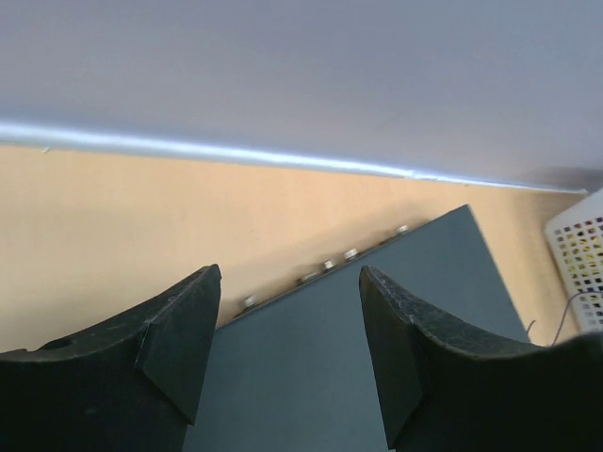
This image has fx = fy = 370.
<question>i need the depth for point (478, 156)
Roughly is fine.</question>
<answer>39 cm</answer>
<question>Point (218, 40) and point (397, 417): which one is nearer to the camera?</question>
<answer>point (397, 417)</answer>
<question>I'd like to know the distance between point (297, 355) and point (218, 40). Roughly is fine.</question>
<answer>16 cm</answer>
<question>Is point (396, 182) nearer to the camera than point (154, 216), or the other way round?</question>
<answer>point (154, 216)</answer>
